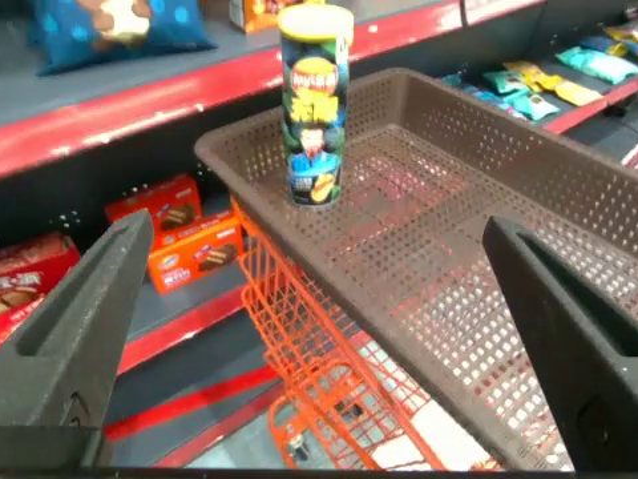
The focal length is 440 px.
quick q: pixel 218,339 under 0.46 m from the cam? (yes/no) No
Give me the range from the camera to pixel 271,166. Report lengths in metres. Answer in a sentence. The depth is 0.564 m.
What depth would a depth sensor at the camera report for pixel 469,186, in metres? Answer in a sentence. Its depth is about 0.565 m.
